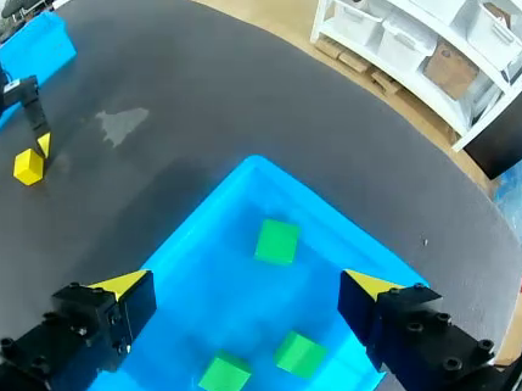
[request] Edge to edge, how wide is the green cubes near [275, 243]?
(A) 1.2 inches (B) 1.9 inches
[reply] A
